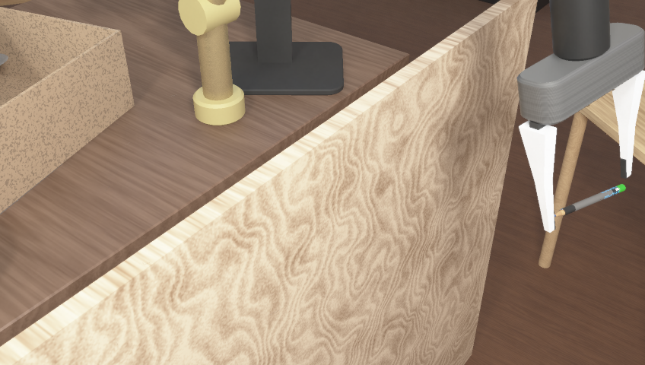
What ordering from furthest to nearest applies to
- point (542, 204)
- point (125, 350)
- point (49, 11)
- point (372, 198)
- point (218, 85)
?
point (49, 11)
point (218, 85)
point (372, 198)
point (542, 204)
point (125, 350)

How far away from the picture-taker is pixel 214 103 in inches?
39.31

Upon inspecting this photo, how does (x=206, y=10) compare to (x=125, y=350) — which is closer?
(x=125, y=350)

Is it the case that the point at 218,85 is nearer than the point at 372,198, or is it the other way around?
the point at 372,198

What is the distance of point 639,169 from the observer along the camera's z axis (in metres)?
2.022

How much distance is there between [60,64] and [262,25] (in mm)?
310

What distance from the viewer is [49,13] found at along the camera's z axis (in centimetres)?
133.8

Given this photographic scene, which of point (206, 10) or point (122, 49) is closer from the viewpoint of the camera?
point (206, 10)

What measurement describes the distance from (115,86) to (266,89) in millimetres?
221

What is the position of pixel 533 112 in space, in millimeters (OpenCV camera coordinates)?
(178, -59, 601)

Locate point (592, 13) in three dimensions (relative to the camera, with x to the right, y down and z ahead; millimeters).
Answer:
(217, -136, 574)

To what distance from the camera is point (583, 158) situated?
2.065 meters

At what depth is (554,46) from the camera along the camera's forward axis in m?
0.608

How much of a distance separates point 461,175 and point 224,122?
0.350 meters

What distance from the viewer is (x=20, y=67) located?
1105 millimetres

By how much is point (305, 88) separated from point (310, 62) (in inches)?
3.37

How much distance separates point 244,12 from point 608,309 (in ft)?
3.348

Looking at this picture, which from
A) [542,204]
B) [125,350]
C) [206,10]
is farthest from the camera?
[206,10]

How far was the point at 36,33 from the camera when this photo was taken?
1.050 m

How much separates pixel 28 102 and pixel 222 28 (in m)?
0.262

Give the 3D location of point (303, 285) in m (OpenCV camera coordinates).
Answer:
(-0.020, 0.111, 0.767)

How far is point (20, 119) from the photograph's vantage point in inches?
33.53

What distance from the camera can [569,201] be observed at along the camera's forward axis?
6.249ft
